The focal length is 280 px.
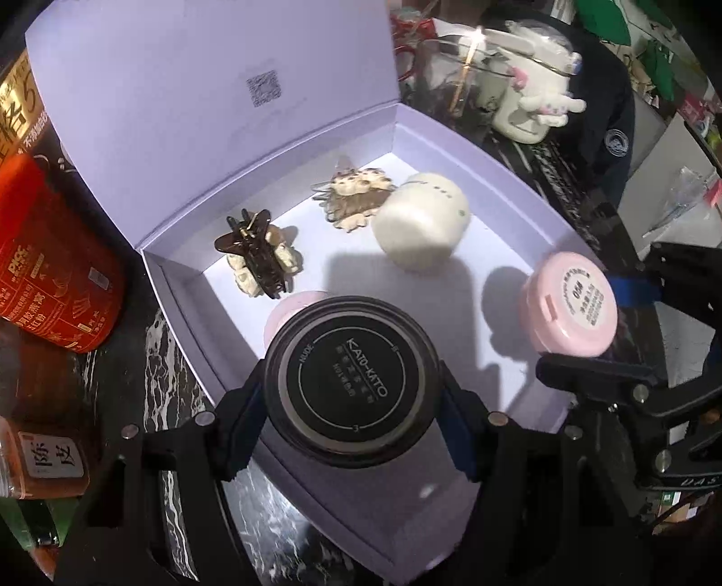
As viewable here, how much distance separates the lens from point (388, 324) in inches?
3.99

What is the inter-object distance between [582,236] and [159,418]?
410 millimetres

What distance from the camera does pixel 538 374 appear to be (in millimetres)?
92

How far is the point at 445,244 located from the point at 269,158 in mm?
119

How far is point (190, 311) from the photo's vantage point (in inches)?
5.70

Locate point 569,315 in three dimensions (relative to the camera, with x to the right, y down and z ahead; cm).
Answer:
(8.5, 1.1, 8.3)

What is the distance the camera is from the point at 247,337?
6.45 inches

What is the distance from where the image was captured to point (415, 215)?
0.148 m

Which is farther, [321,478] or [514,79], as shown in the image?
[514,79]

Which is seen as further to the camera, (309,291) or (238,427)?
(309,291)

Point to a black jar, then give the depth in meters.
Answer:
[351,381], 0.091 meters

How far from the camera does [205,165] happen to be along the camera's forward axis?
13.1cm

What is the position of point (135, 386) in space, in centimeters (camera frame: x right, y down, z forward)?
(-16.0, 7.2, 14.9)

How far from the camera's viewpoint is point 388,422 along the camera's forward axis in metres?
0.084

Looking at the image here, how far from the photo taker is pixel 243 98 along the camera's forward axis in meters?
0.120

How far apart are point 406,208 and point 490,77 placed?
0.133m

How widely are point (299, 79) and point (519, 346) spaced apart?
0.227 m

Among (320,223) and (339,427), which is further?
(320,223)
